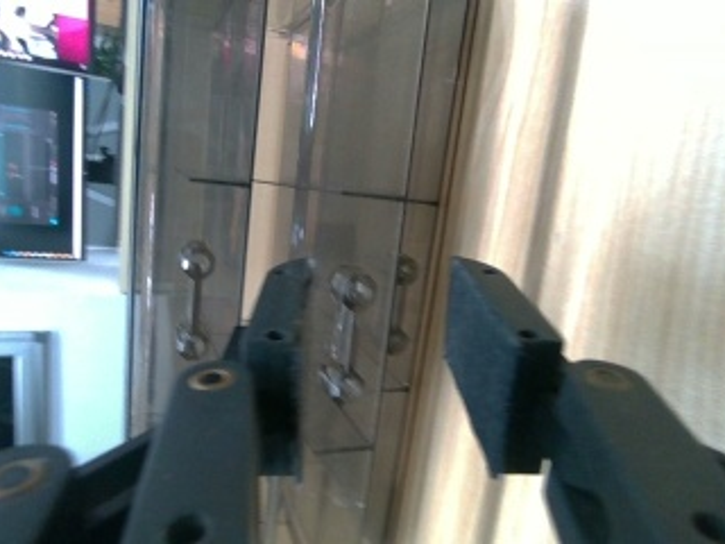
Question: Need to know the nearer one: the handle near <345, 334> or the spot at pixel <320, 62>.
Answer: The spot at pixel <320, 62>

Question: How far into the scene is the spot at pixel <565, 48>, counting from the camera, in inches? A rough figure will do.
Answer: 5 in

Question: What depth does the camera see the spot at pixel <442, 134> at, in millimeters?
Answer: 167 mm

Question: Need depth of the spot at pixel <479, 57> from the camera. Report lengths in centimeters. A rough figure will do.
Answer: 17 cm

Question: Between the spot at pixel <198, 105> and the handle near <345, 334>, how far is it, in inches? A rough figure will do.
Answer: 3 in

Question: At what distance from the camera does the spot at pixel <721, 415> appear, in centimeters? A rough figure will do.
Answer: 10 cm

